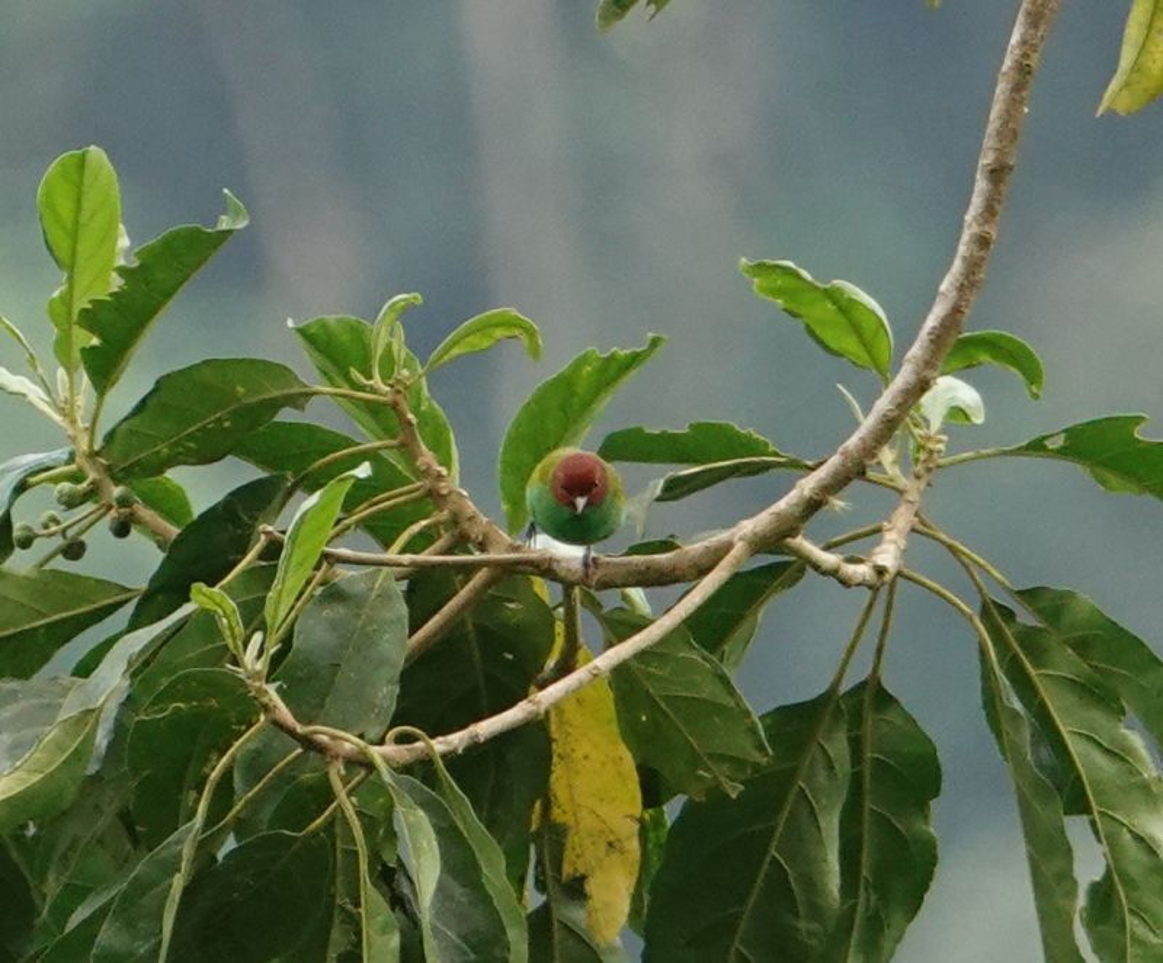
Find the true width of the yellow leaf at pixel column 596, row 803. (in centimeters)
Just about 4.1 cm.
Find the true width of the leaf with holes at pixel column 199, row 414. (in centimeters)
Just about 4.4 cm.
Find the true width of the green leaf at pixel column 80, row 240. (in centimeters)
Just about 3.3 cm.
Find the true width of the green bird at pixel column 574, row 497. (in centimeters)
Just about 4.6 cm.
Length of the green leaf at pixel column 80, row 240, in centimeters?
I'd guess 10.7 cm.
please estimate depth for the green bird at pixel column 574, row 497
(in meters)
Its depth is about 1.254 m.
